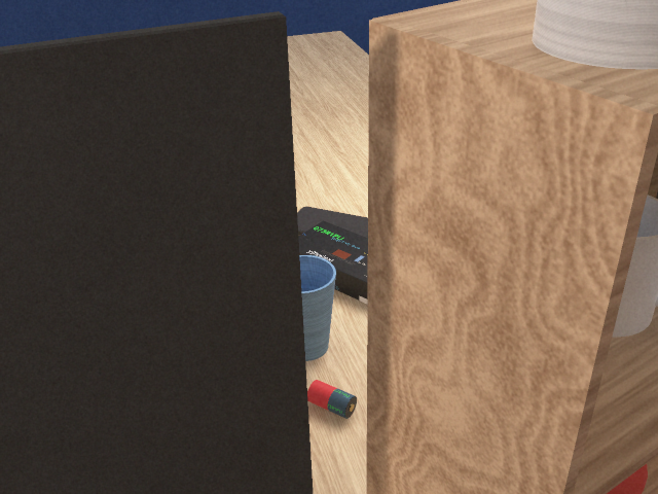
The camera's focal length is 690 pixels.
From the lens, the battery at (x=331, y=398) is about 0.752 m away.
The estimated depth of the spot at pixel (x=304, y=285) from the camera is 0.850 m.
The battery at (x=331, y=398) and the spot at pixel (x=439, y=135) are 0.463 m apart.
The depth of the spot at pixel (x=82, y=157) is 0.297 m.
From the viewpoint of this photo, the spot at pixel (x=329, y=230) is 1.027 m away.
